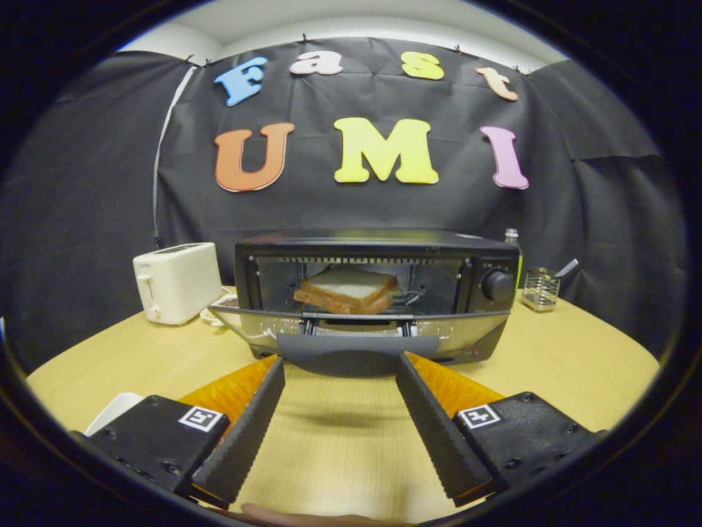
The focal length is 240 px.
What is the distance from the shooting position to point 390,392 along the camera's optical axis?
225 mm

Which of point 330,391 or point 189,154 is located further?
point 189,154

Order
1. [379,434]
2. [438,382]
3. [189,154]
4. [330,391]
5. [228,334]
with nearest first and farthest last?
[438,382] → [379,434] → [330,391] → [228,334] → [189,154]

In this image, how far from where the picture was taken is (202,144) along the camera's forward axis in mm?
691

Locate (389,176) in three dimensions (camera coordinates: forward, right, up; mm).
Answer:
(750, 134, 343)

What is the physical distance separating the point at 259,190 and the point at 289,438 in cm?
80.9

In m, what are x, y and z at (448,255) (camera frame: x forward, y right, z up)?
(0.234, 0.103, 0.010)

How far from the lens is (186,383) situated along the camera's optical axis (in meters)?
0.201

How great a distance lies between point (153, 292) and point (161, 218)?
1.911 feet

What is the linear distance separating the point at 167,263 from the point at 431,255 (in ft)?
1.483

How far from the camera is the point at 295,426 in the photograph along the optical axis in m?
0.168

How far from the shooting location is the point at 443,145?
725 mm

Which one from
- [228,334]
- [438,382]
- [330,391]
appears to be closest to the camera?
[438,382]

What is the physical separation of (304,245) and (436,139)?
801mm

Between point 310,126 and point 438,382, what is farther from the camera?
point 310,126

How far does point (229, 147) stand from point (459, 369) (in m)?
1.017

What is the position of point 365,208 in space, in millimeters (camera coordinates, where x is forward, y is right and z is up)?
(764, 48, 210)

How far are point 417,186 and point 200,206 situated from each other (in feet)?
2.622

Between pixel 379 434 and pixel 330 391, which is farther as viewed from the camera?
pixel 330 391

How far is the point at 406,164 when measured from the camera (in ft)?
2.437

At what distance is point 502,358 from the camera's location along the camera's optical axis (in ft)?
0.851

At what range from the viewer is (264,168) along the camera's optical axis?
73.6 cm

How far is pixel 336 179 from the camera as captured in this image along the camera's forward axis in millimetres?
751
